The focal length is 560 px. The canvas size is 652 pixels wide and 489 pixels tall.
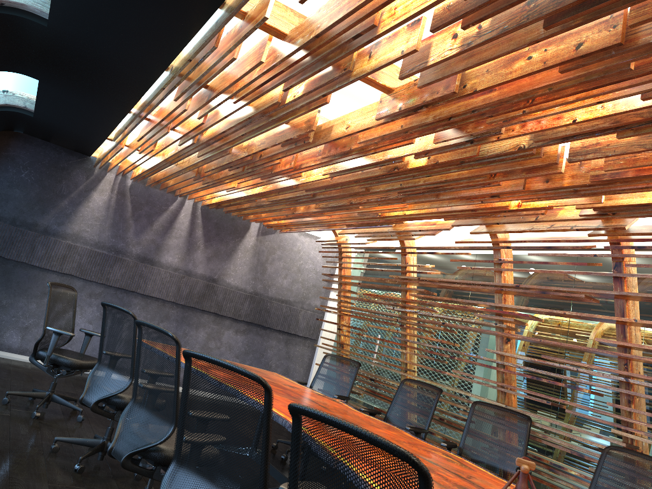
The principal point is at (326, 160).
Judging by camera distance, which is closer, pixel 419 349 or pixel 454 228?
pixel 419 349

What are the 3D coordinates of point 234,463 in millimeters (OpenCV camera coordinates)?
(-390, 1293, 2386)

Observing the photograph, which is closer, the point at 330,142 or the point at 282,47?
the point at 282,47

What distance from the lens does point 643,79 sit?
2620 mm

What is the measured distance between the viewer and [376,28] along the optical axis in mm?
2858

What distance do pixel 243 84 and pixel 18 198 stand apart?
19.2 ft

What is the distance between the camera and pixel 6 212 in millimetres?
8053

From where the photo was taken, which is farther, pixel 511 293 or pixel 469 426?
pixel 511 293

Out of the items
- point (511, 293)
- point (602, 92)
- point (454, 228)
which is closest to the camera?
point (602, 92)

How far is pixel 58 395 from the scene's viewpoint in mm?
5808

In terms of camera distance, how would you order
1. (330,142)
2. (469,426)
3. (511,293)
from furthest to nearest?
1. (511,293)
2. (469,426)
3. (330,142)

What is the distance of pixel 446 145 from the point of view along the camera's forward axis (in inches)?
157

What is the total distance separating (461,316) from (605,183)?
13.9 ft

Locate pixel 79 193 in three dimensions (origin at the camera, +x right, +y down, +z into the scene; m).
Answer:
(-3.78, 0.50, 8.57)

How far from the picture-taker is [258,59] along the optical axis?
3542 millimetres

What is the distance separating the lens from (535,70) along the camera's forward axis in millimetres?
2763

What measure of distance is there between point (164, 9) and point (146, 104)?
168 centimetres

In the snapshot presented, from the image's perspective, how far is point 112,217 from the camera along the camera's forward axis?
8.75 metres

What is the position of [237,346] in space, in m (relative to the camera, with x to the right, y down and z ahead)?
(-1.49, 3.13, 9.44)

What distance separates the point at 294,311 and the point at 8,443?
591 cm

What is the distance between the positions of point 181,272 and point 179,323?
807 millimetres

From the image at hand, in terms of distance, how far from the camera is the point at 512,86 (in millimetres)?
3090

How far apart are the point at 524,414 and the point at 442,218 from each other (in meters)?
2.03
